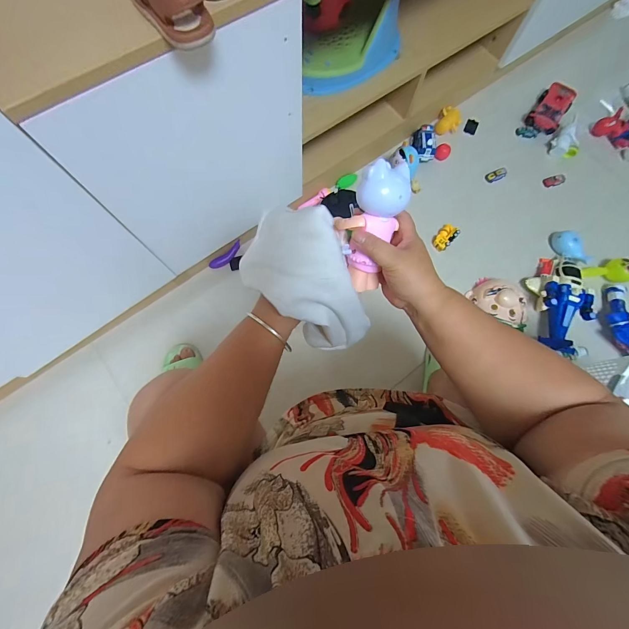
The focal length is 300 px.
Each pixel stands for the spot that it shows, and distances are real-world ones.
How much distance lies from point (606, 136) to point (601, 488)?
1445 millimetres

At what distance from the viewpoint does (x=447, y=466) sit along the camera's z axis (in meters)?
0.254

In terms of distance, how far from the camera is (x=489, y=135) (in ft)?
3.469

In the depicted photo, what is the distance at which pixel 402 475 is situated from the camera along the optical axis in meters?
0.259

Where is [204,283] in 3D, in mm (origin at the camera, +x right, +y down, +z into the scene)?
(-316, -88, 875)

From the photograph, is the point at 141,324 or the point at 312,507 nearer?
the point at 312,507

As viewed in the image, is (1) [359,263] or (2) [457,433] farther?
(1) [359,263]

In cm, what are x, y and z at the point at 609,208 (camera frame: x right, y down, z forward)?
(106.5, -38.4, 109.7)

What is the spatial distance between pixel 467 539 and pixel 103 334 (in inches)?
35.43

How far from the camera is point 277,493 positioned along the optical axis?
25.1cm

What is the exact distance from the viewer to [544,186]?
102.3 cm

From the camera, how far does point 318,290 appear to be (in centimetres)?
30.0

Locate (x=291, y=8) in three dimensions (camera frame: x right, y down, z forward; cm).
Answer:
(-3.3, -44.4, 44.1)

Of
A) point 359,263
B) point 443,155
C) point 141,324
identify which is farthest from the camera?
point 443,155

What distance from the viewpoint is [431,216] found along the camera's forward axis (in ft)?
4.051

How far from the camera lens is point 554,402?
0.298m

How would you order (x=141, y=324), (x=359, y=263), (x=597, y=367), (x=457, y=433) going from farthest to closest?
(x=141, y=324) > (x=597, y=367) > (x=359, y=263) > (x=457, y=433)

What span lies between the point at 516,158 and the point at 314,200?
727 millimetres

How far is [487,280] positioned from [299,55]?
709 mm

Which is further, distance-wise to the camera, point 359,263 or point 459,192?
point 459,192

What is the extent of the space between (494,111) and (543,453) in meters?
1.182

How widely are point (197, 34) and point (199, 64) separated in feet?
0.196

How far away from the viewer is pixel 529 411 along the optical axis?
0.306 m
